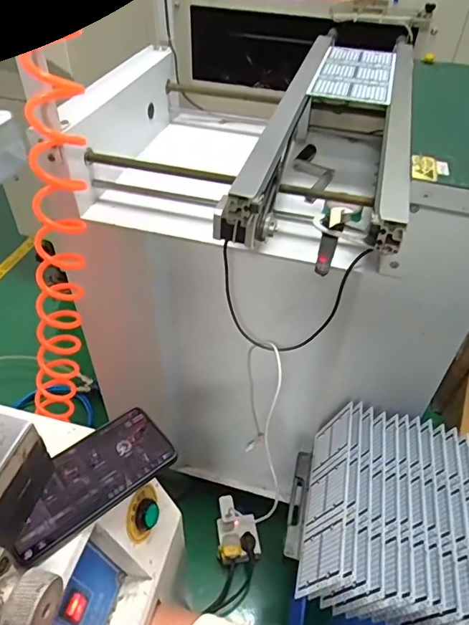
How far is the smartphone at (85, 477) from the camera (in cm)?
44.0
